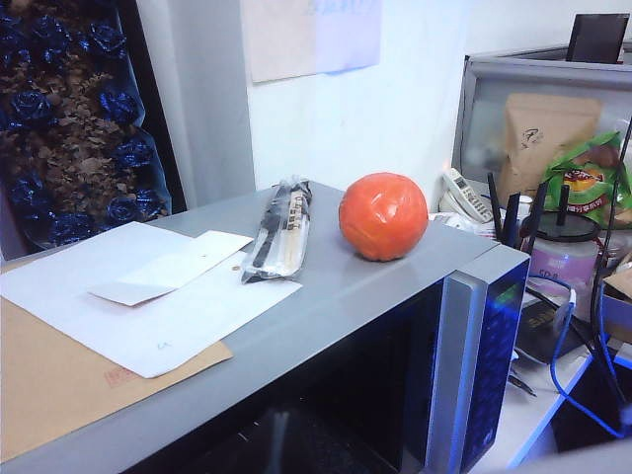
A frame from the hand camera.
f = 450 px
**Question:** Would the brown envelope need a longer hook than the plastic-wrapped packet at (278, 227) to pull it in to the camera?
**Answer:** No

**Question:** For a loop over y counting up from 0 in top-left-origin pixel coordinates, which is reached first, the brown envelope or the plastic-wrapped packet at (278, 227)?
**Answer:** The plastic-wrapped packet

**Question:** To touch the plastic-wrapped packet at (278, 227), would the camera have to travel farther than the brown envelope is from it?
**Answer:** Yes

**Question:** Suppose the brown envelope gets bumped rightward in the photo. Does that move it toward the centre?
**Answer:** Yes

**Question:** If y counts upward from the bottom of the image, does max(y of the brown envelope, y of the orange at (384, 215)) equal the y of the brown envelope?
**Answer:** No

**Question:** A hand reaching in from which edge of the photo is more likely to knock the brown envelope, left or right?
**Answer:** Left

